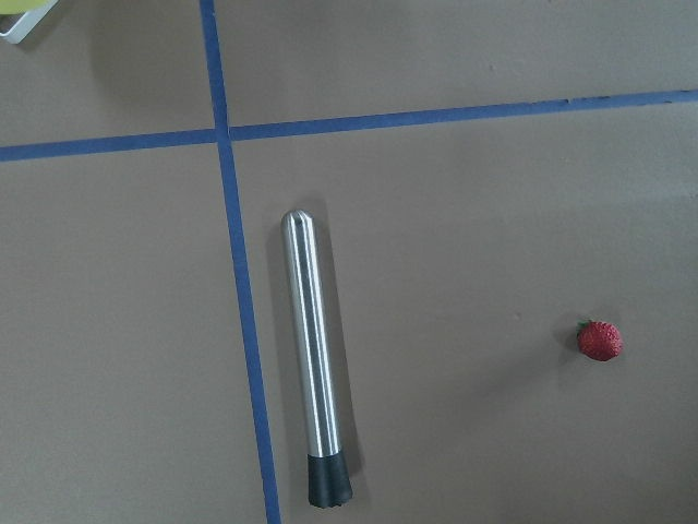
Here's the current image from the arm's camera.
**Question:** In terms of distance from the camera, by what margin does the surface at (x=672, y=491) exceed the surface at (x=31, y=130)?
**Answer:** Around 82 mm, I think.

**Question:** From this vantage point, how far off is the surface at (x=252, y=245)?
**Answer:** About 364 mm.

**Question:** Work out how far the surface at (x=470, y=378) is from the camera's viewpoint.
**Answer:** Its depth is about 392 mm.

